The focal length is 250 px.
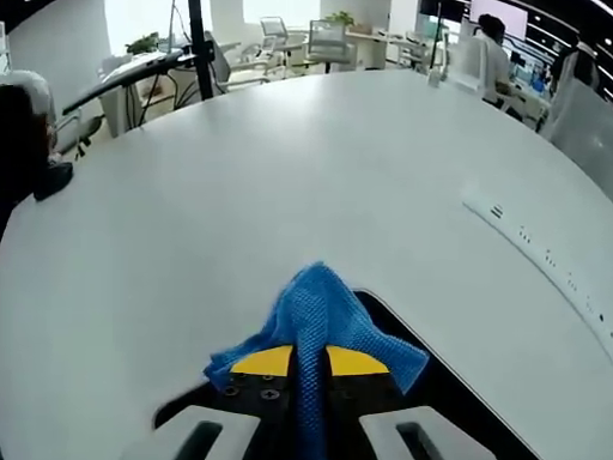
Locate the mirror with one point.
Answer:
(461, 403)

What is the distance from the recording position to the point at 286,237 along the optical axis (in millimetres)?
191

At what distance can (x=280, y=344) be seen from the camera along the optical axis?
113 millimetres

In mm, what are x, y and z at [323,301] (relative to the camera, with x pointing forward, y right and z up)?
(125, 9, -36)

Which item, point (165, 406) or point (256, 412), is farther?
point (165, 406)

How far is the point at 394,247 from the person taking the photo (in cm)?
18.5

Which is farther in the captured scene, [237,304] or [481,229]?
[481,229]

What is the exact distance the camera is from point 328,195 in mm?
224

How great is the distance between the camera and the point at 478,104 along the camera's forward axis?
0.517 metres

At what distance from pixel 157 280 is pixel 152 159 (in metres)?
0.197

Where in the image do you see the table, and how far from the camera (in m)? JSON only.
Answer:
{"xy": [258, 181], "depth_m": 0.238}

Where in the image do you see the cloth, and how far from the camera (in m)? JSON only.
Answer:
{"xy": [315, 313], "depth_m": 0.119}

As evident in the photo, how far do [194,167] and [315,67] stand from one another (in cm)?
368.2

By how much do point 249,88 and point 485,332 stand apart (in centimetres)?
56.0

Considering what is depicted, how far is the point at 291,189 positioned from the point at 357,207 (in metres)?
0.062

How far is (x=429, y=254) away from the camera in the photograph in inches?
7.11

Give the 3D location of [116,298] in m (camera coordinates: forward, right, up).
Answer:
(0.147, -0.143, -0.052)

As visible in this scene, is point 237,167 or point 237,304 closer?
point 237,304

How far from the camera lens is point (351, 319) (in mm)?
120

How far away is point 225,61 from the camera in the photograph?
4.631 ft
